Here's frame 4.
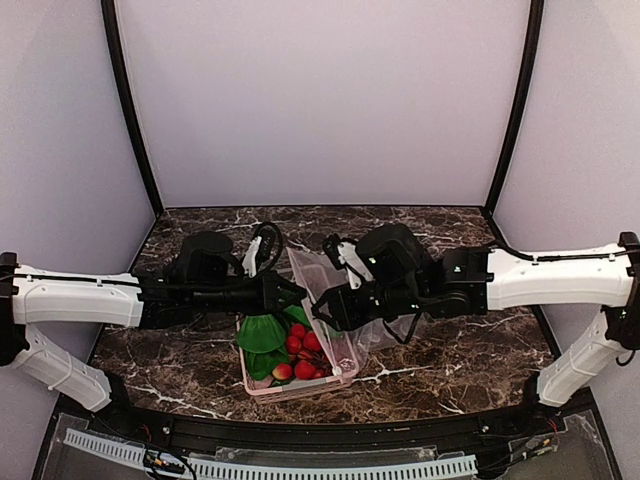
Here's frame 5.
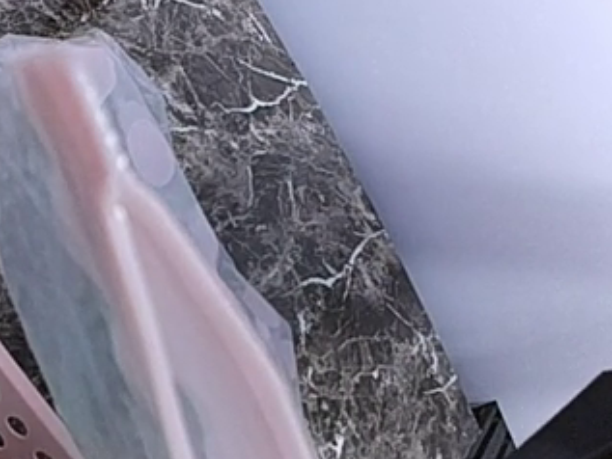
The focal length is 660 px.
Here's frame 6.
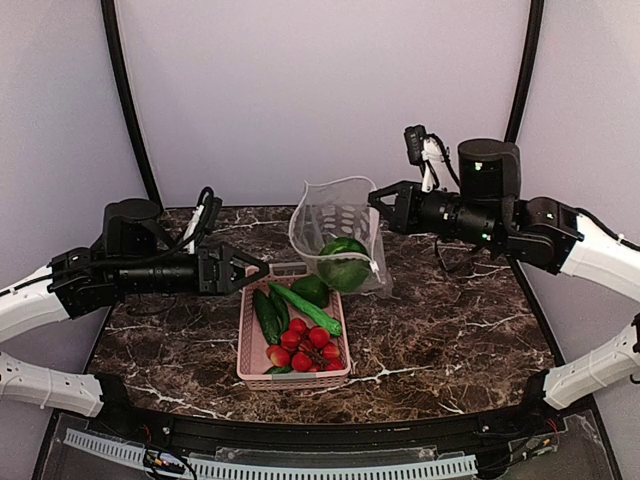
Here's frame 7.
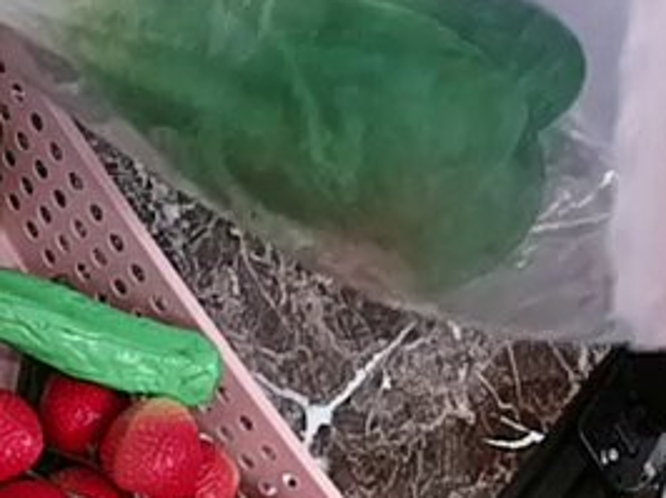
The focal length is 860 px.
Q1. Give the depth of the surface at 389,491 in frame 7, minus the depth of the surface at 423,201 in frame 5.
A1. -28.4 cm.

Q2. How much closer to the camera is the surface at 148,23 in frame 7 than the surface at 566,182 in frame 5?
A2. 42.1 cm.

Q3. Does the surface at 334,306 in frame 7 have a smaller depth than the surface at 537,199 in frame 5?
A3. Yes.

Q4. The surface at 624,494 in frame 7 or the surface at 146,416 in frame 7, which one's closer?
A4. The surface at 146,416 in frame 7.

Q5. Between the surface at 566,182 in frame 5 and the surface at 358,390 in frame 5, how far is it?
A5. 34.0 cm.

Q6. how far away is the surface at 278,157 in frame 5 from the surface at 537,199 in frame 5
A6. 29.8 cm.

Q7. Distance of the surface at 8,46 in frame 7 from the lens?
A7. 30.4 cm.

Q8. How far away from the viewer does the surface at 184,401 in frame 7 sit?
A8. 31.6 cm.

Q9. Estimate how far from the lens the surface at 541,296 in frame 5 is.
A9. 69.8 cm.

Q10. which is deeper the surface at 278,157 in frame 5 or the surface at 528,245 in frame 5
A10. The surface at 528,245 in frame 5.

